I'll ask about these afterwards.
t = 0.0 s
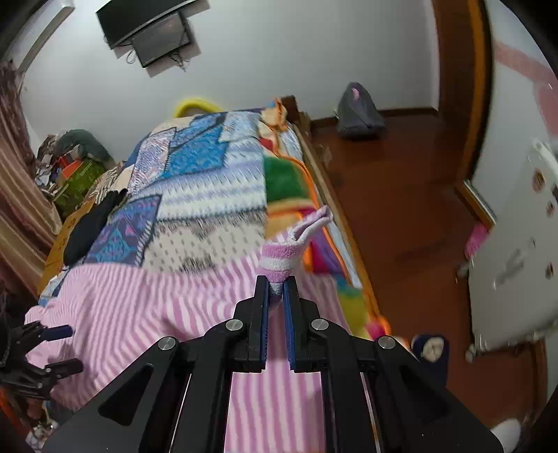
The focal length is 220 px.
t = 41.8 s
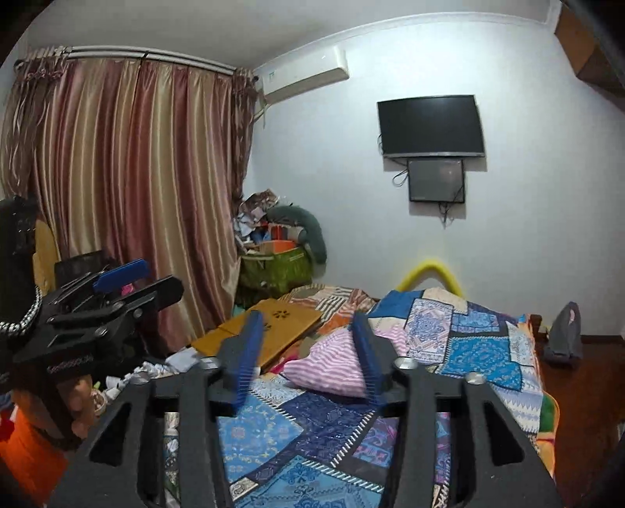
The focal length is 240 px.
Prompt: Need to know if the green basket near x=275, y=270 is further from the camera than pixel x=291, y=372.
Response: yes

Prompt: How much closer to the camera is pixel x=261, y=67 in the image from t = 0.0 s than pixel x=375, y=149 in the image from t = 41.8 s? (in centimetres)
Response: 42.4cm

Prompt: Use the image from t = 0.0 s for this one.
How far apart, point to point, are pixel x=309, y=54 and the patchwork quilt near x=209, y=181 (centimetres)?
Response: 139.5cm

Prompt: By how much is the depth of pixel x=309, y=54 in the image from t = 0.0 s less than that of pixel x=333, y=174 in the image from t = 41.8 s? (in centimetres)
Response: 73.8cm

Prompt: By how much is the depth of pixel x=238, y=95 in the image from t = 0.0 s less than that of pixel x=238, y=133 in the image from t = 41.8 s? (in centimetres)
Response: 69.8cm

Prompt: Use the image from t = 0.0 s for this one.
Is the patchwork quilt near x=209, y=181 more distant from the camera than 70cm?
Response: no

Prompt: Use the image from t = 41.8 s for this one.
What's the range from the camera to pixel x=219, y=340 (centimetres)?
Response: 89.0cm

